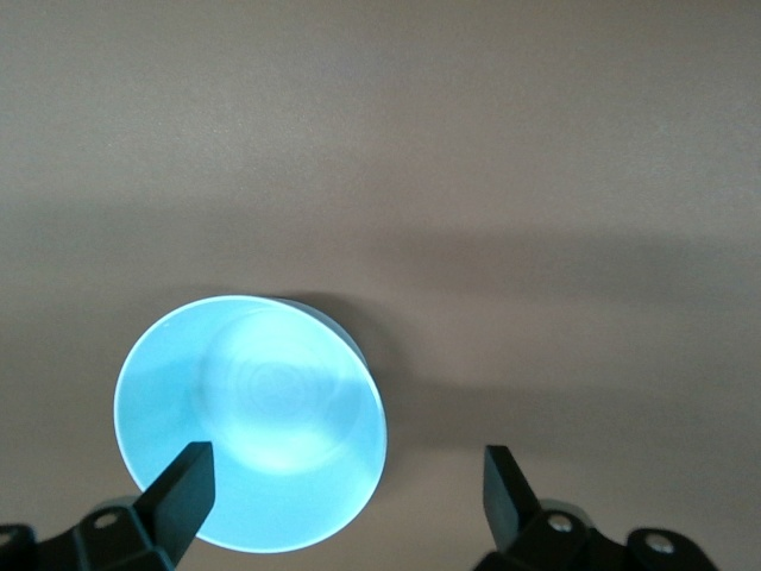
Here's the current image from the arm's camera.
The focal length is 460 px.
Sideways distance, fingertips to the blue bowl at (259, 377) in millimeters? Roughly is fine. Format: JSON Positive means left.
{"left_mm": 51}
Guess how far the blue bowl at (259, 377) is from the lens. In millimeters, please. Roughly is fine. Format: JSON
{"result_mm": 231}
